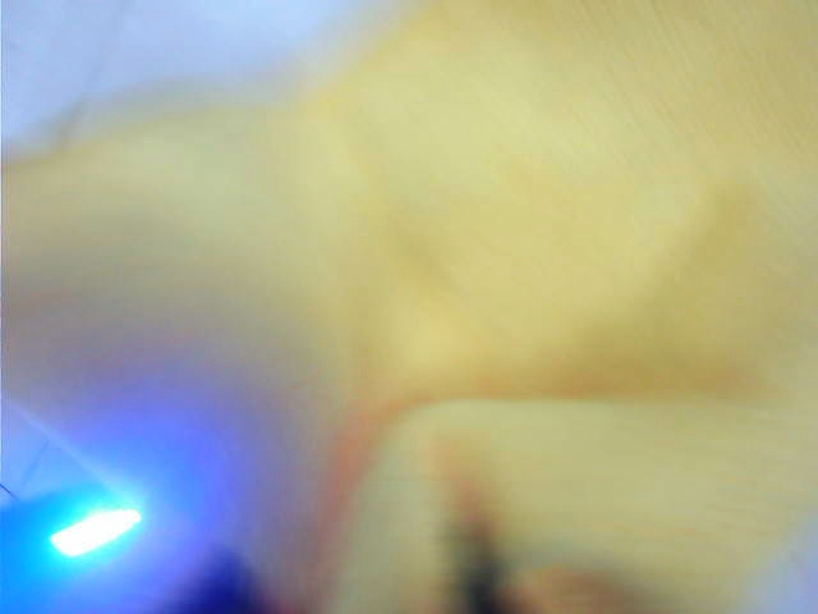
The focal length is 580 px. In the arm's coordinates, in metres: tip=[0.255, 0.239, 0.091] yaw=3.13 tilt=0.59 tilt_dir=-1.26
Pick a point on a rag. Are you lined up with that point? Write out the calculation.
Rag: at (511, 230)
Going straight down, the gripper lands at: (421, 459)
Gap right in the image ≈ 0.020 m
Gap up in the image ≈ 0.056 m
Image right, in the arm's axes = (cos(yaw), sin(yaw)) = (cos(3.13), sin(3.13)) = (-1.000, 0.012)
Image up, in the arm's axes = (-sin(yaw), cos(yaw)) = (-0.012, -1.000)
Move = gap right * image right + gap up * image up = 0.020 * (-1.000, 0.012) + 0.056 * (-0.012, -1.000) = (-0.021, -0.056) m
Target = tip + move = (0.255, 0.239) + (-0.021, -0.056) = (0.234, 0.183) m
Length of the move = sqrt((-0.021)^2 + (-0.056)^2) = 0.060 m
Lined up (within 0.02 m)? 0.060 >= 0.02, so no
